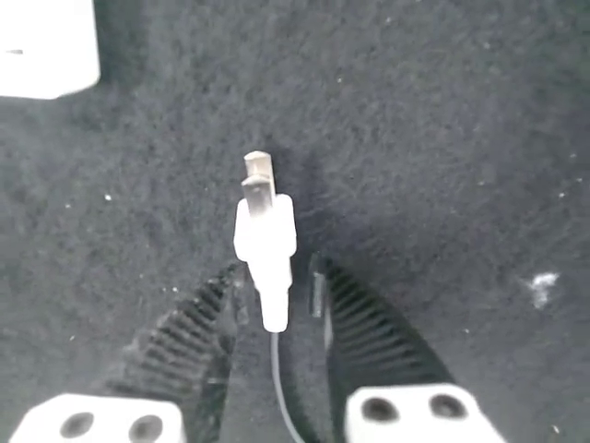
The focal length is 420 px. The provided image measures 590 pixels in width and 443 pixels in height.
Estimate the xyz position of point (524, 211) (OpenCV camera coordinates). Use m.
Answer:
(0.063, -0.001, 0.113)

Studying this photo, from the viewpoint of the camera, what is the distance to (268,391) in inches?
5.62

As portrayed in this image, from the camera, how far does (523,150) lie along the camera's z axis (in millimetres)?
106

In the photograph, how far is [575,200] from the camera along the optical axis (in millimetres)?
112

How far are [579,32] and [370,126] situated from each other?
5.1 centimetres

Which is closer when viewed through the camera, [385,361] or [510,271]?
[385,361]

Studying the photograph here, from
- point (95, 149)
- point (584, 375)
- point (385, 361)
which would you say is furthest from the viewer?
point (584, 375)

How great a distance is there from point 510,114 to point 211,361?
0.297 feet

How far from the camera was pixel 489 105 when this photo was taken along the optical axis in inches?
4.01

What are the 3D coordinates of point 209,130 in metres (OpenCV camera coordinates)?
(-0.020, -0.021, 0.106)

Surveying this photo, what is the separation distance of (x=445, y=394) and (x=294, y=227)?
55mm

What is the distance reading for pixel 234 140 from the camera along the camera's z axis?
10.7 centimetres

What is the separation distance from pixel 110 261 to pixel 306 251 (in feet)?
0.188

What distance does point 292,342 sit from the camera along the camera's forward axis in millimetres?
133

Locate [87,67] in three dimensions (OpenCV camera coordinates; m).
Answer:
(-0.046, -0.033, 0.095)

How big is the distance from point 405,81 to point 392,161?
0.065 feet

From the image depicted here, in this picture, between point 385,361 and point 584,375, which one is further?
point 584,375

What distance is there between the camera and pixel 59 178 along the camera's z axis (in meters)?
0.113

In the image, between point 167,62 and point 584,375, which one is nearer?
point 167,62

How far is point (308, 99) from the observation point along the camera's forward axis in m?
0.102

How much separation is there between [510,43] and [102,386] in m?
0.113

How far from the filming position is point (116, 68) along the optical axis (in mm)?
101

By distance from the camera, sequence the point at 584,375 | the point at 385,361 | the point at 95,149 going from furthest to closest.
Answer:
the point at 584,375 > the point at 95,149 > the point at 385,361
